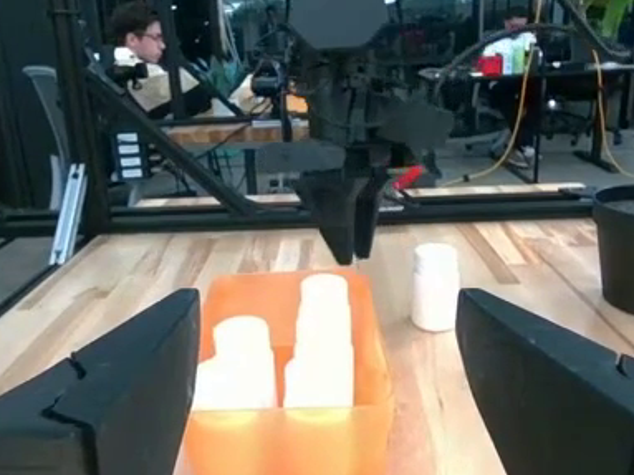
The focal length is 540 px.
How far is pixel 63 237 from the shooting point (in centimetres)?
70.2

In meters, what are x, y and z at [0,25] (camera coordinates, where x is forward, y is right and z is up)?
(3.304, -2.028, 1.359)

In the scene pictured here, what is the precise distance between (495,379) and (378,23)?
0.28 metres

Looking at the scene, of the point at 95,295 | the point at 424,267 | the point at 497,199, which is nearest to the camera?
the point at 424,267

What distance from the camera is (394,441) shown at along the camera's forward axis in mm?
357

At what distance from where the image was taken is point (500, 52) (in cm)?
350.7

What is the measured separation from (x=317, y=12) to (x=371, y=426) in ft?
0.81

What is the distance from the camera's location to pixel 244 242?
0.73 meters

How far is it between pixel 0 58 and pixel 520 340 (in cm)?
402.0

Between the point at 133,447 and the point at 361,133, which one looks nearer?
the point at 133,447

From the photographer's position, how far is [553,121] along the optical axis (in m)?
3.96

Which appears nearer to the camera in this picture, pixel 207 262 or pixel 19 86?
pixel 207 262

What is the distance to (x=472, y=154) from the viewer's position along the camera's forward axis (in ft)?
12.68

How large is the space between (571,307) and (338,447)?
0.34 meters

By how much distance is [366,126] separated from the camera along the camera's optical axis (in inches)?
16.00

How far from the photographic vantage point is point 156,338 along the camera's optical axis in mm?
79

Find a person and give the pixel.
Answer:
[136,45]

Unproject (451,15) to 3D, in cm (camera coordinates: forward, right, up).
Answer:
(391.8, 96.9, 161.0)
